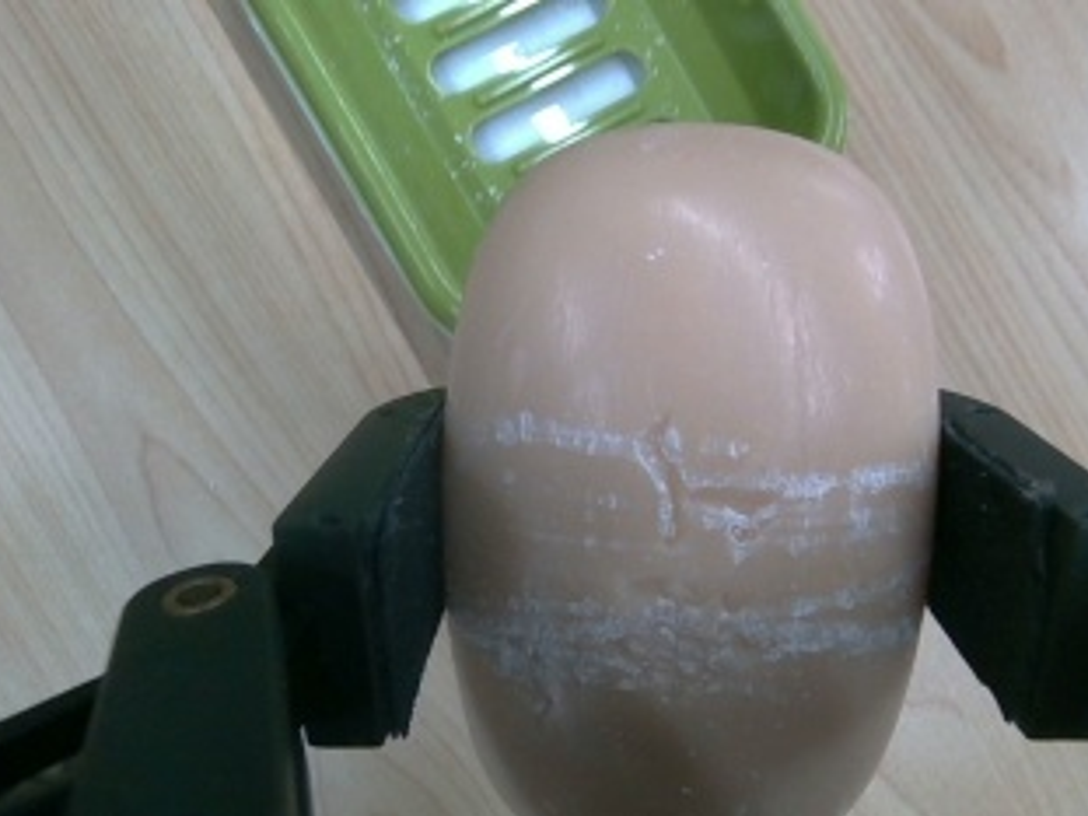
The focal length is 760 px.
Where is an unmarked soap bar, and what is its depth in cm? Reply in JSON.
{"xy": [690, 467], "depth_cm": 7.6}
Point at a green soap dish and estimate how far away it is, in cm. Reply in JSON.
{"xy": [449, 89], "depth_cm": 16.4}
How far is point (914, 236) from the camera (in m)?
0.187
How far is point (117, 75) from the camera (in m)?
0.164
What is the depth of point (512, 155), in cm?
16.7
